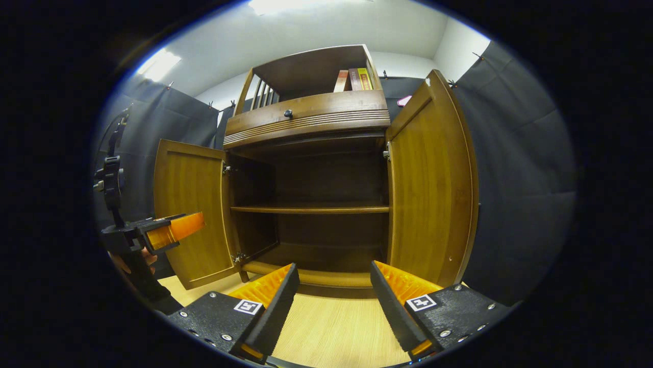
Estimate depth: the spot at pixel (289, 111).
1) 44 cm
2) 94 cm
1
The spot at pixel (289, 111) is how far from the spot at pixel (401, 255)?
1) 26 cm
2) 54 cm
2
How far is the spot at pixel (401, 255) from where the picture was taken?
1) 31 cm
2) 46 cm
1
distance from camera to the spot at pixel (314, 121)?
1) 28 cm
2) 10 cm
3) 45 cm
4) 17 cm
3
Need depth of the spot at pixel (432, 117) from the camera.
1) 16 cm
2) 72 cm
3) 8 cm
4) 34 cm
1
